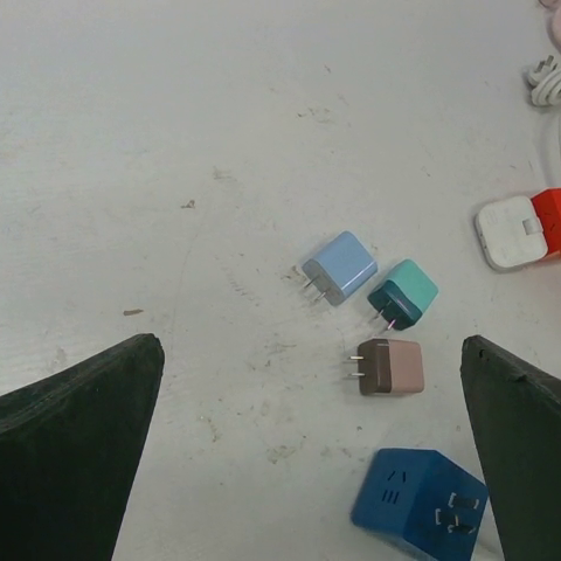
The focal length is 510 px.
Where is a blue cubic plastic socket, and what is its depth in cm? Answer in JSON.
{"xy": [421, 503], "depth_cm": 31.8}
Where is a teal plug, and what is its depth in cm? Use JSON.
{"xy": [403, 295], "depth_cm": 40.6}
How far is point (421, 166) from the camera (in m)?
0.497
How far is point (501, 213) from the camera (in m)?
0.486
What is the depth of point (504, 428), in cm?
11.1
